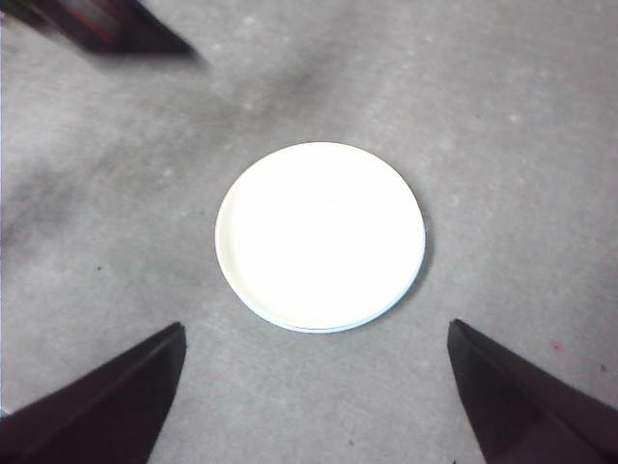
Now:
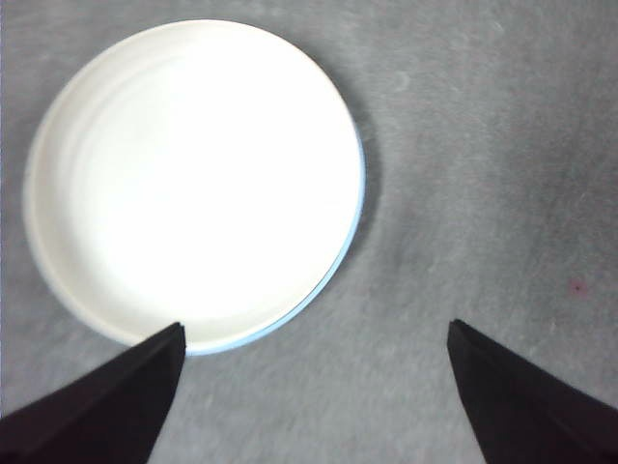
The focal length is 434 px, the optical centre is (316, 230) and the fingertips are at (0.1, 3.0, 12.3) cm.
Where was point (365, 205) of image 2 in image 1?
[420, 270]
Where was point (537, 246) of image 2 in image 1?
[531, 316]
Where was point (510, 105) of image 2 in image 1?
[523, 228]
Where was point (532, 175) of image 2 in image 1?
[533, 272]
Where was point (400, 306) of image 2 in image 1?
[435, 337]
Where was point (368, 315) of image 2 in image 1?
[413, 338]
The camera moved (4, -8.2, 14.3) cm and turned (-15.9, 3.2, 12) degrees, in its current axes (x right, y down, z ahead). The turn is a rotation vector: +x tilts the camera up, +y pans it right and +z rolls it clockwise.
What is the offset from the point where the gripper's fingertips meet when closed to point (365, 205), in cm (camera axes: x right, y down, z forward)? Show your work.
Match in image 1: (420, 270)
Lens distortion: small
Without the rotation = (420, 270) rotated by (15.9, -3.2, -12) degrees = (390, 129)
Disparity in y = 129 - 205 = -76 px
Pixels from centre = 129 - 230 = -101 px
Depth = (focal length · move down - pixels from centre · move ahead) / disparity = (434 · (-8.2) - (-101) · 14.3) / (-76) = (-3558.8 - (-1444.3)) / (-76) = -2114.5 / (-76) = 27.8 cm
Right of the camera = (x - centre x) · depth / focal length = (365 - 316) · 27.8 / 434 = 3.1 cm
Down from the camera = (y - centre y) · depth / focal length = (205 - 230) · 27.8 / 434 = -1.6 cm
Offset = (right, down, depth) - fingertips = (3.1, -1.6, 27.8) - (0.1, 3.0, 12.3) = (3.0, -4.6, 15.5) cm
Between the fingers? no
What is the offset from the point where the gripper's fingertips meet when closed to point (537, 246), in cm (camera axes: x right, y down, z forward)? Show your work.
Match in image 1: (531, 316)
Lens distortion: small
Without the rotation = (531, 316) rotated by (15.9, -3.2, -12) degrees = (502, 152)
Disparity in y = 152 - 246 = -94 px
Pixels from centre = 152 - 230 = -78 px
Depth = (focal length · move down - pixels from centre · move ahead) / disparity = (434 · (-8.2) - (-78) · 14.3) / (-94) = (-3558.8 - (-1115.4)) / (-94) = -2443.4 / (-94) = 26.0 cm
Right of the camera ≈ 13.1 cm
Down from the camera ≈ 0.9 cm
Offset = (right, down, depth) - fingertips = (13.1, 0.9, 26.0) - (0.1, 3.0, 12.3) = (13.0, -2.1, 13.7) cm
Between the fingers? no
